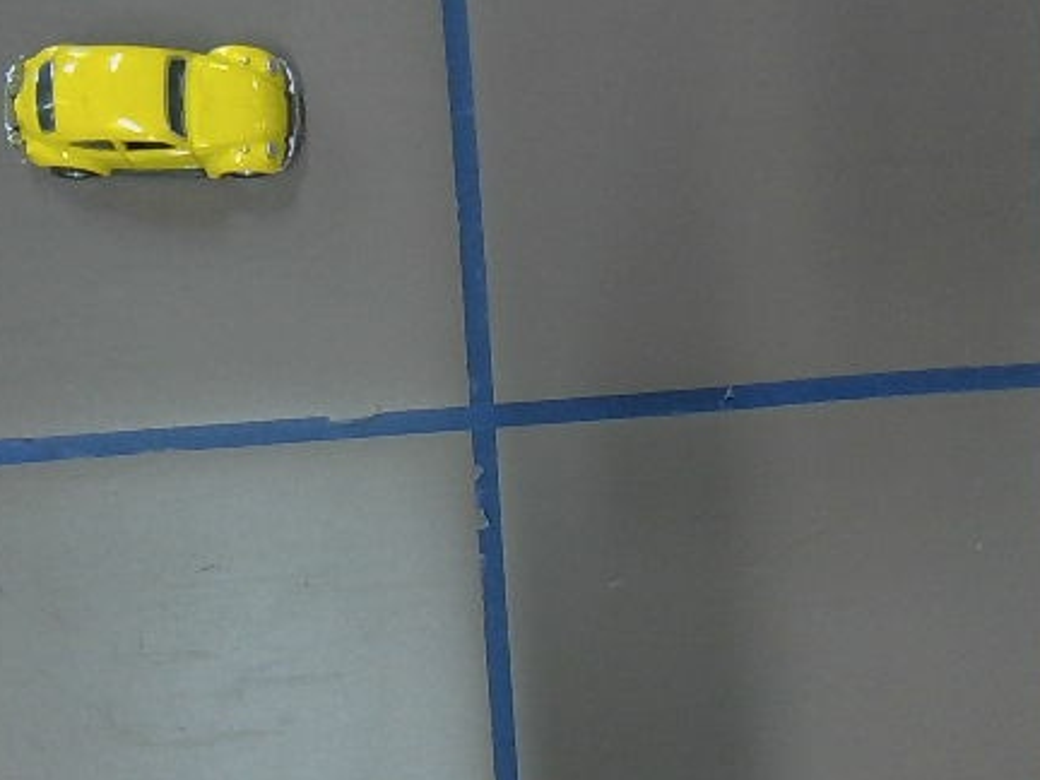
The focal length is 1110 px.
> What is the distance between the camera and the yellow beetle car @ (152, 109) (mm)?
422 mm.
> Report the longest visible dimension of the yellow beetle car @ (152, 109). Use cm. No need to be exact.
11 cm.
